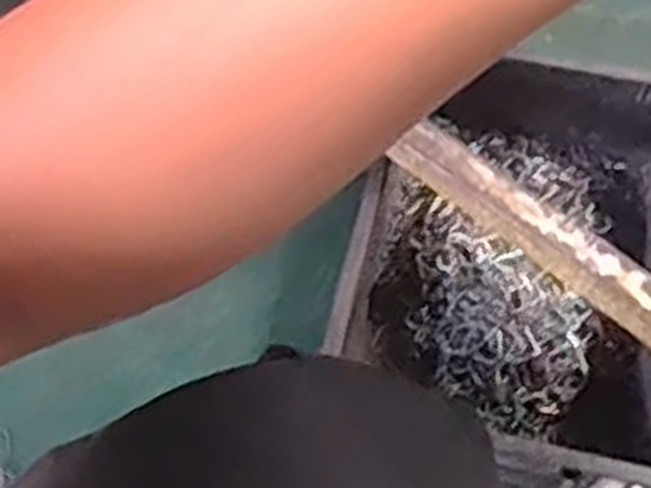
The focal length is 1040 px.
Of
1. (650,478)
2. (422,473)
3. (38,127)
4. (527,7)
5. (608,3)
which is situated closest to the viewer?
(527,7)

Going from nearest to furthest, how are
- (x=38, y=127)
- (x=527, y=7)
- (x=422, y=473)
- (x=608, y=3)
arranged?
(x=527, y=7) → (x=38, y=127) → (x=422, y=473) → (x=608, y=3)

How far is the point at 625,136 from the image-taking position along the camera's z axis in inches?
35.55

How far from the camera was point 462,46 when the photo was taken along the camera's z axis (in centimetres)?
19.6

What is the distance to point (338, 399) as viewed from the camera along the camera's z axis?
0.298 m

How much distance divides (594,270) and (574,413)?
0.552 feet

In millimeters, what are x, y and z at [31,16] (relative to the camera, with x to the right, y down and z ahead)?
(-71, -55, 249)

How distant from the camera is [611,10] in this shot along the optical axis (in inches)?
40.53

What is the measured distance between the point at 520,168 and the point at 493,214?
0.529ft

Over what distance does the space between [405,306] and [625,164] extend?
0.248 meters

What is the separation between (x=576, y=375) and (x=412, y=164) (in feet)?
0.690

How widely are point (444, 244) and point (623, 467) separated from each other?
226 mm

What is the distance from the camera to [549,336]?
79.8cm

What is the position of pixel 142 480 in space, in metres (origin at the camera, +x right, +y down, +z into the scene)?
(-0.055, 0.071, 0.310)

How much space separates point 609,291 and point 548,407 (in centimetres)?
13.5

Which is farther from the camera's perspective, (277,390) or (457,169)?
(457,169)

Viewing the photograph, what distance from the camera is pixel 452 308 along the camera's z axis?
0.799m

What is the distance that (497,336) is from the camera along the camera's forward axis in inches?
31.37

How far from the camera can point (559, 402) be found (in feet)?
2.629

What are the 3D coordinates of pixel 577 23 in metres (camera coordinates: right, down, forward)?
(0.254, -0.223, 1.044)

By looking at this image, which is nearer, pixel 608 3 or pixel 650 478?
pixel 650 478

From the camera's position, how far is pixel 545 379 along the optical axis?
0.799 metres

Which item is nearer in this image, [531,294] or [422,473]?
[422,473]
